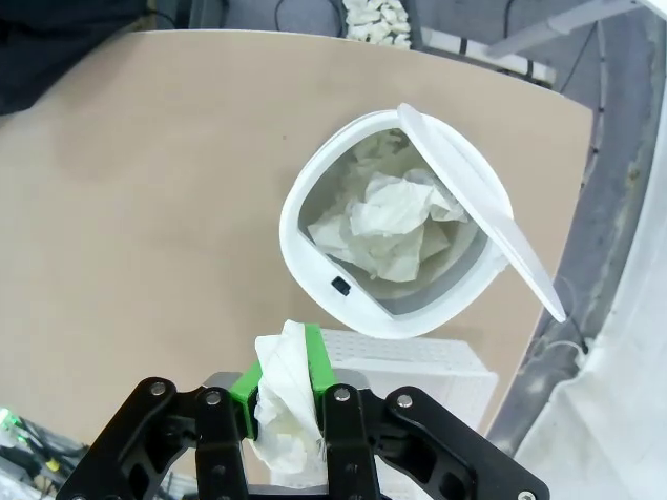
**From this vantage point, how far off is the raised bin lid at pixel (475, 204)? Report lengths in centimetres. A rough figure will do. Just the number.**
12

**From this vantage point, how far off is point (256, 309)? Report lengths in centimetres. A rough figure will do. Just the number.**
39

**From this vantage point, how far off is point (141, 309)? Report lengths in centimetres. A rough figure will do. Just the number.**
39

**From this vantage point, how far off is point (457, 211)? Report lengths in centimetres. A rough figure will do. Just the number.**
25

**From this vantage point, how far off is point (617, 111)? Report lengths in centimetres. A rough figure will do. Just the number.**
109

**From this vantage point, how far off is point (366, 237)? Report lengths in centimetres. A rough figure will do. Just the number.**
26

